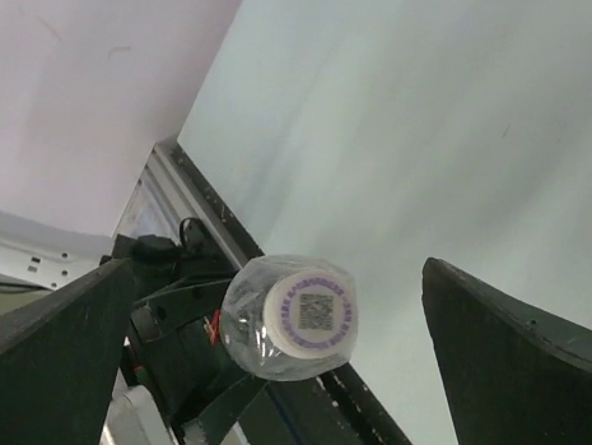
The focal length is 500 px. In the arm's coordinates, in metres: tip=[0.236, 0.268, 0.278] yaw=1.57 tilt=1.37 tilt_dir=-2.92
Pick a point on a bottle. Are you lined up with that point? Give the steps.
Bottle: at (288, 325)
Spot straight below the gripper: (351, 285)
Gap right in the image: about -0.017 m
Gap up in the image: about -0.013 m
Image right, in the arm's axes = (cos(yaw), sin(yaw)) = (cos(1.57), sin(1.57)) = (0.001, 1.000)
Image up, in the arm's axes = (-sin(yaw), cos(yaw)) = (-1.000, 0.001)
Move = gap right * image right + gap up * image up = -0.017 * (0.001, 1.000) + (-0.013) * (-1.000, 0.001) = (0.013, -0.017) m
New position = tip + move = (0.236, 0.268) + (0.013, -0.017) = (0.249, 0.251) m
Distance to move = sqrt(0.013^2 + (-0.017)^2) = 0.021 m
Lined up (within 0.02 m)? 0.021 >= 0.02, so no
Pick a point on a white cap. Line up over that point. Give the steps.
White cap: at (310, 309)
Spot straight below the gripper: (351, 285)
Gap right in the image: about -0.012 m
Gap up in the image: about -0.008 m
Image right, in the arm's axes = (cos(yaw), sin(yaw)) = (cos(1.57), sin(1.57)) = (0.001, 1.000)
Image up, in the arm's axes = (-sin(yaw), cos(yaw)) = (-1.000, 0.001)
Move = gap right * image right + gap up * image up = -0.012 * (0.001, 1.000) + (-0.008) * (-1.000, 0.001) = (0.008, -0.012) m
New position = tip + move = (0.236, 0.268) + (0.008, -0.012) = (0.244, 0.256) m
Distance to move = sqrt(0.008^2 + (-0.012)^2) = 0.014 m
Lined up before moving (within 0.02 m)? 0.014 < 0.02, so yes
